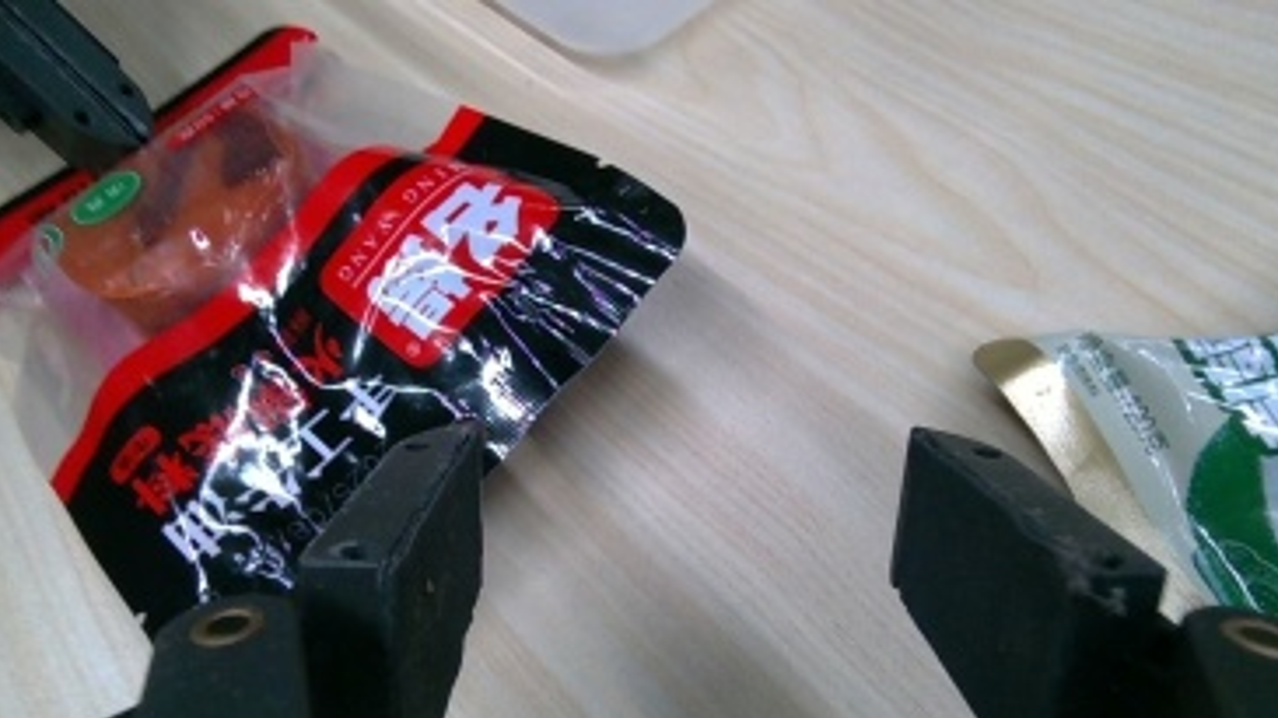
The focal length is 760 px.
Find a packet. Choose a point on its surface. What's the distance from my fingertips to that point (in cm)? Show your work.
Where the fingertips would meet: pixel (675, 478), depth ≈ 11.2 cm
Packet: pixel (351, 271), depth ≈ 14.9 cm
Forward = object depth − fingertip depth = 14.9 − 11.2 = 3.7 cm
Right of the fingertips ≈ -6.1 cm
Down from the fingertips ≈ -3.8 cm
Straight-line distance = √(forward² + right² + down²) = √(3.7² + (-6.1)² + (-3.8)²) = 8.1 cm
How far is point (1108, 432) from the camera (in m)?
0.134
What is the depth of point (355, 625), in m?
0.066
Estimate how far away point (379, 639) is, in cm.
6.6
